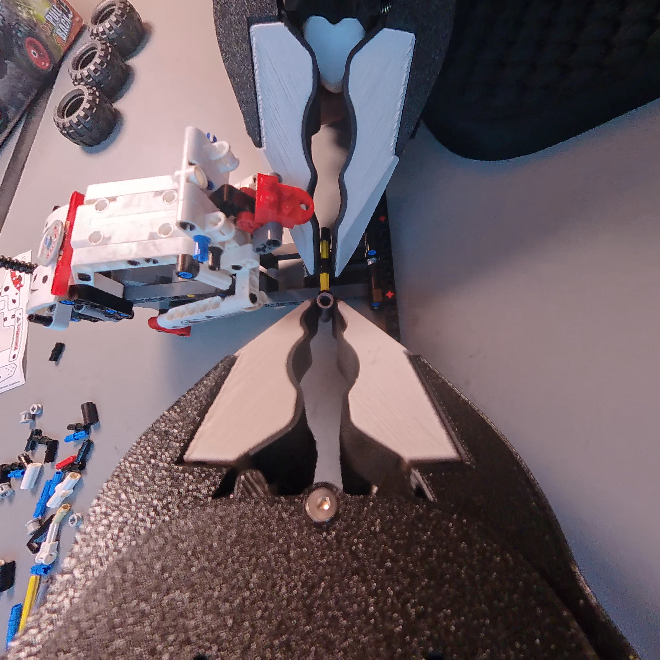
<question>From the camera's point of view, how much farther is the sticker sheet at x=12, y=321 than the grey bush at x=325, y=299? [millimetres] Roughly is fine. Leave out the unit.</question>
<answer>114</answer>
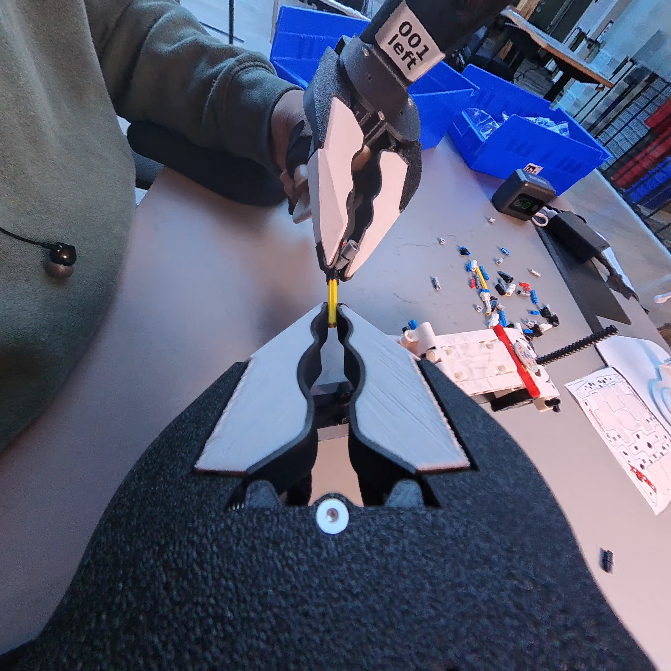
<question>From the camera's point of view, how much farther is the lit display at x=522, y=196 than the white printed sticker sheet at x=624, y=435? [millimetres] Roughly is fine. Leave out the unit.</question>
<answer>170</answer>
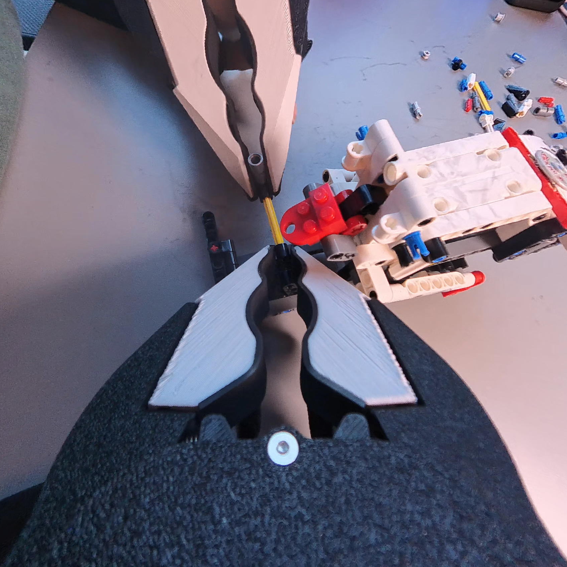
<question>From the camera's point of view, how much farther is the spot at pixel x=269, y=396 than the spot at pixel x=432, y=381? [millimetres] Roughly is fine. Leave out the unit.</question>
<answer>79</answer>
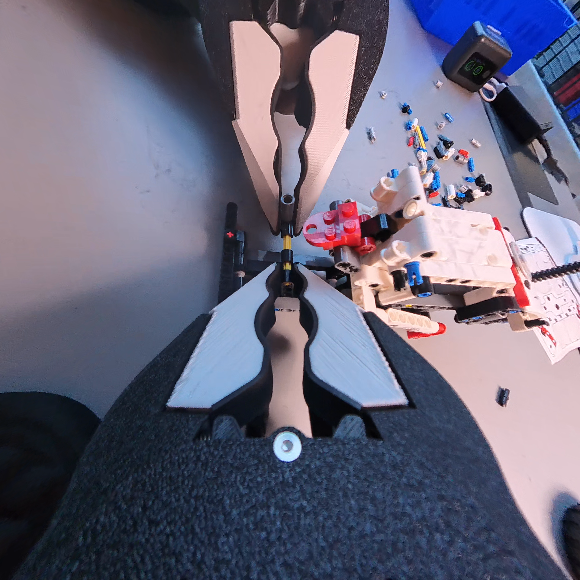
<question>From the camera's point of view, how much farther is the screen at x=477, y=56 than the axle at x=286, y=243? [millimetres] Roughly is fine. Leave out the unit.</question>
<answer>233</answer>
